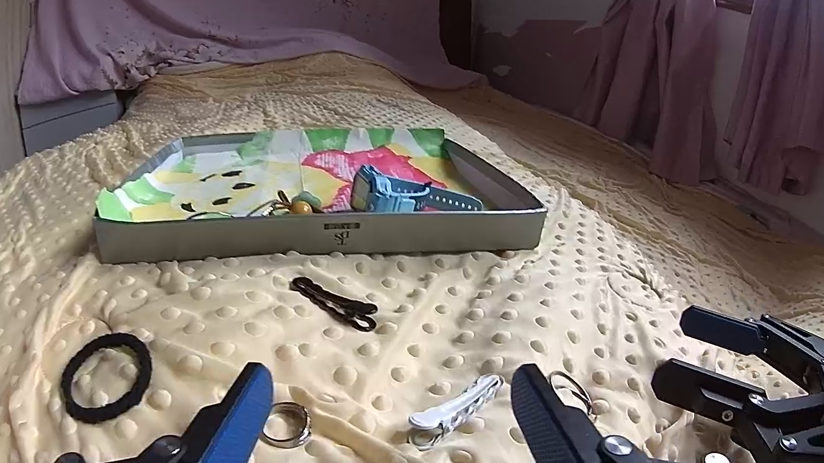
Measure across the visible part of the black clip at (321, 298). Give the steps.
Real span ≈ 5.4 cm
Opposite edges: (289, 286), (374, 320)
Span in the image = √((374 − 289)² + (320 − 286)²) = 92 px
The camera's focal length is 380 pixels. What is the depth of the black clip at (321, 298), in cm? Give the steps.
Depth = focal length × real span ÷ span in the image = 380 × 5.4 ÷ 92 = 22.3 cm
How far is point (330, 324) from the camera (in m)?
0.203
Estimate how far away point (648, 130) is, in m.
0.830
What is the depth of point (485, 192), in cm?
39.2
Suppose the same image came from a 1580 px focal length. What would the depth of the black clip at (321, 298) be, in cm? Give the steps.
Depth = focal length × real span ÷ span in the image = 1580 × 5.4 ÷ 92 = 92.7 cm
